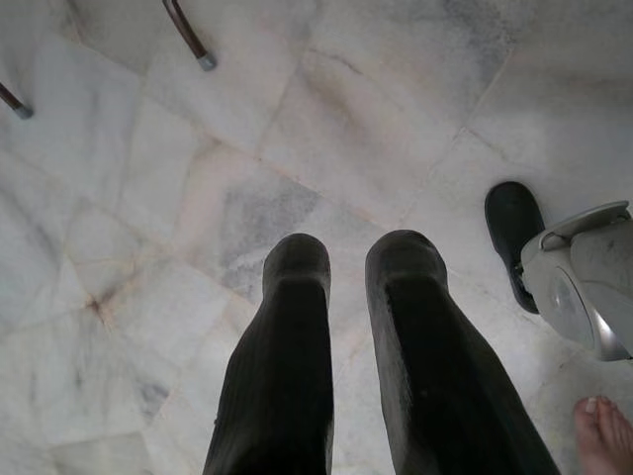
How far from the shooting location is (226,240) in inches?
26.05

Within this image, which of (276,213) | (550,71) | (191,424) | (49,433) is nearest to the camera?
(550,71)

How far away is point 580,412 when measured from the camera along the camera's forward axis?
0.532 meters

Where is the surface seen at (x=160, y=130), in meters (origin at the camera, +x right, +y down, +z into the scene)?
(-0.260, -0.174, 0.660)

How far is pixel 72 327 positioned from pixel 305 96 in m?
0.649

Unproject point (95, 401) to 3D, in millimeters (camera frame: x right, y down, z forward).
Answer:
(-459, 337, 823)

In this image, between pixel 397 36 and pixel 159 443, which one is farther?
pixel 159 443

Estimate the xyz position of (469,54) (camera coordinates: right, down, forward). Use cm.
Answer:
(19.6, -23.7, 52.4)

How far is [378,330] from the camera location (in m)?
0.076

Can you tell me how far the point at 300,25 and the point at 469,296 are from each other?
454 millimetres

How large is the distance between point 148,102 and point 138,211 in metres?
0.185

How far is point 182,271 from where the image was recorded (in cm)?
69.6

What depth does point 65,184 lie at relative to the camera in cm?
74.5

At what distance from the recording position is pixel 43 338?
0.844 metres

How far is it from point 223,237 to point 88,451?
0.599 m

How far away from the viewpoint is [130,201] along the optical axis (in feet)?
2.316

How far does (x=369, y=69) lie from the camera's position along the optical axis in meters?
0.561

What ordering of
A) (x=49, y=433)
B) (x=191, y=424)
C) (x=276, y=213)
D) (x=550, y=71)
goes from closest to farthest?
(x=550, y=71) → (x=276, y=213) → (x=191, y=424) → (x=49, y=433)

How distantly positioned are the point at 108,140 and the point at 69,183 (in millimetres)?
127

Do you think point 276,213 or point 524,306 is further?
point 276,213

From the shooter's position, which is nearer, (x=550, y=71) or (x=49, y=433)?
(x=550, y=71)

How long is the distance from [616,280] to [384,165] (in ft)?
1.273

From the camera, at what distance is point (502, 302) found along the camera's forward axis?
0.557 m
